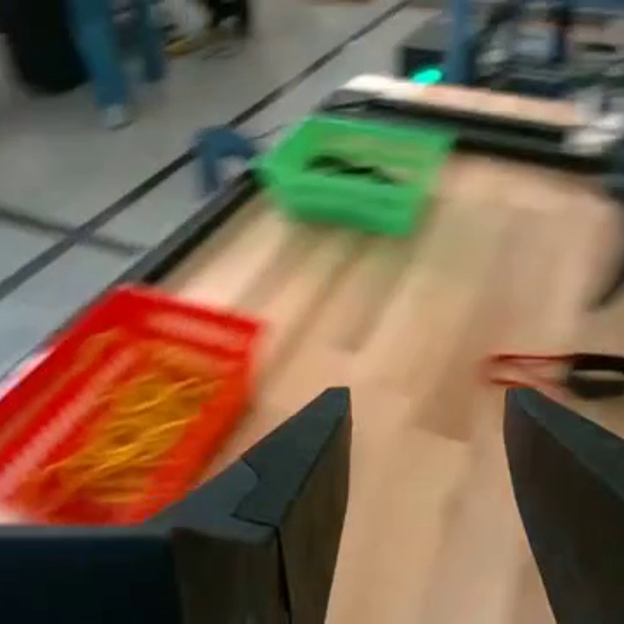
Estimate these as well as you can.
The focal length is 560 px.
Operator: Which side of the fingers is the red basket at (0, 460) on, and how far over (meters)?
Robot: 0.219 to the left
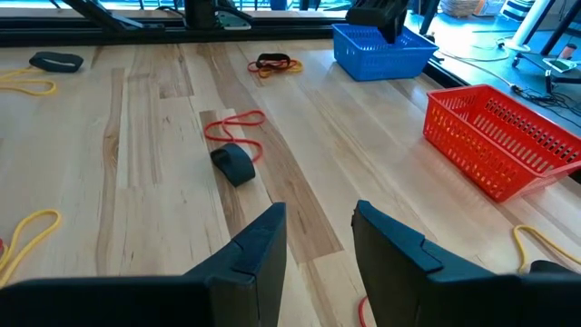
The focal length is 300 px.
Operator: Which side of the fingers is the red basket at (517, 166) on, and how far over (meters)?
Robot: 0.197 to the right
